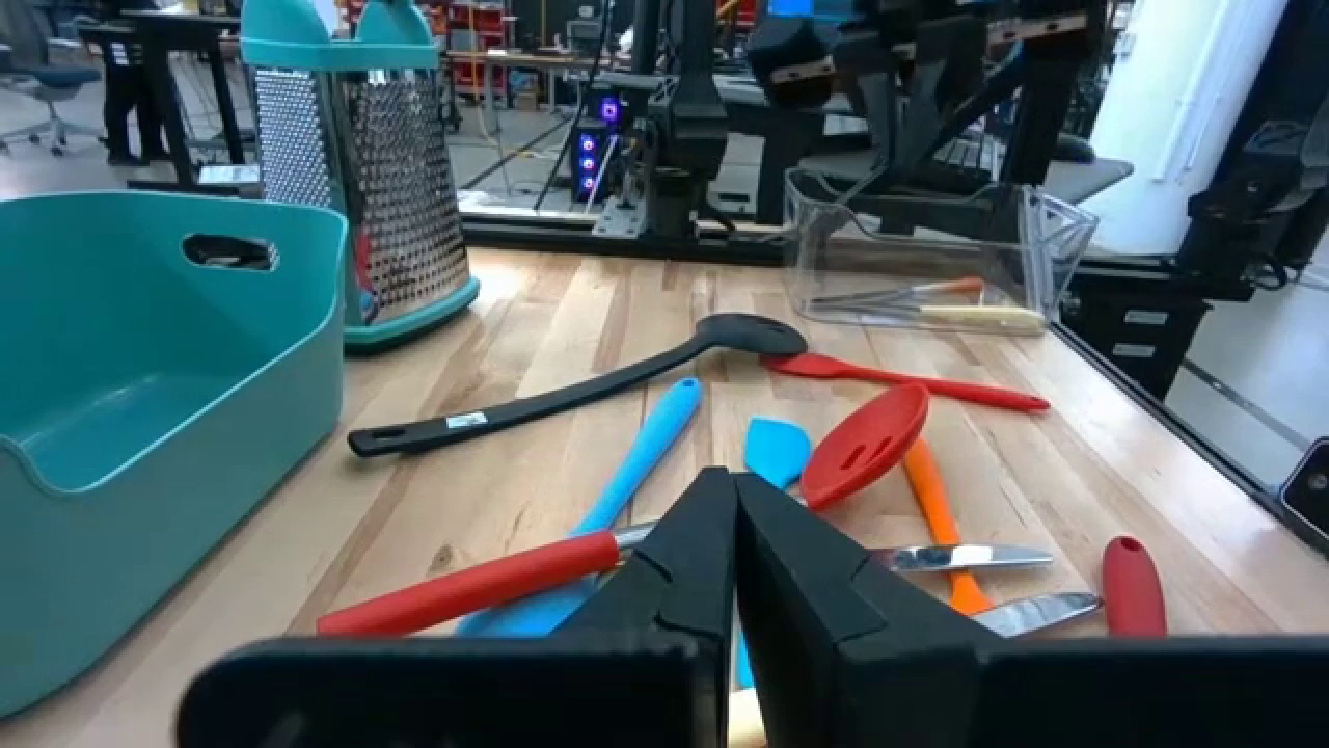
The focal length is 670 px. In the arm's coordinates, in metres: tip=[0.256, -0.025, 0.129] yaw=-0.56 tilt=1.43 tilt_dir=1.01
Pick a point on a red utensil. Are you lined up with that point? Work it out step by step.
Red utensil: pixel (1132, 591)
Where the gripper would land if lowered straight down: below the picture
Offset right in the picture ≈ 0.203 m
Offset up in the picture ≈ 0.132 m
Picture right, in the arm's axes = (cos(yaw), sin(yaw)) = (cos(-0.56), sin(-0.56)) = (0.847, -0.531)
Picture up, in the arm's axes = (-sin(yaw), cos(yaw)) = (0.531, 0.847)
Move = offset right × picture right + offset up × picture up = 0.203 × (0.847, -0.531) + 0.132 × (0.531, 0.847) = (0.242, 0.004) m
Target = tip + move = (0.256, -0.025) + (0.242, 0.004) = (0.498, -0.021) m
Distance to move = √(0.242² + 0.004²) = 0.242 m
Lined up (within 0.02 m)? 0.242 ≥ 0.02, so no
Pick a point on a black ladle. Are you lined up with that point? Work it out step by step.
Black ladle: pixel (750, 333)
Where the gripper would land if lowered straight down: below the picture
Offset right in the picture ≈ 0.056 m
Offset up in the picture ≈ 0.382 m
Picture right, in the arm's axes = (cos(yaw), sin(yaw)) = (cos(-0.56), sin(-0.56)) = (0.847, -0.531)
Picture up, in the arm's axes = (-sin(yaw), cos(yaw)) = (0.531, 0.847)
Move = offset right × picture right + offset up × picture up = 0.056 × (0.847, -0.531) + 0.382 × (0.531, 0.847) = (0.250, 0.294) m
Target = tip + move = (0.256, -0.025) + (0.250, 0.294) = (0.506, 0.269) m
Distance to move = √(0.250² + 0.294²) = 0.386 m
Lined up (within 0.02 m)? 0.386 ≥ 0.02, so no
